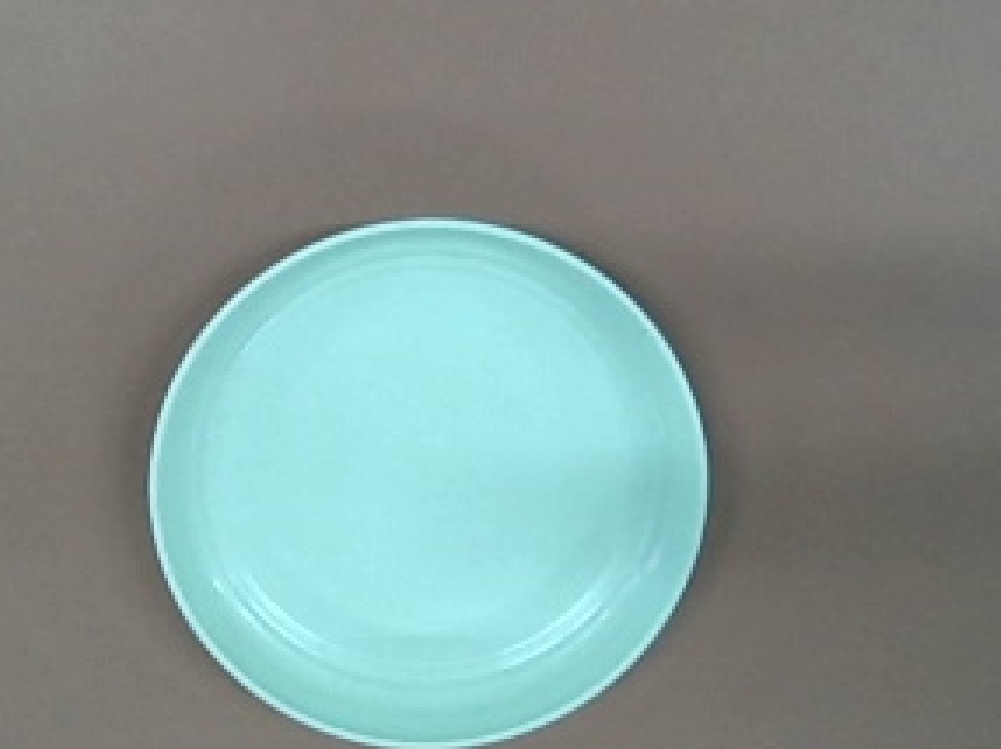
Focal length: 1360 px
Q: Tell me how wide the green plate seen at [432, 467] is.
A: Side to side, the width of the green plate seen at [432, 467] is about 19.8cm.
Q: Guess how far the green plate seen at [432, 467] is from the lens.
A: In camera coordinates, the green plate seen at [432, 467] has a depth of 50.1cm.
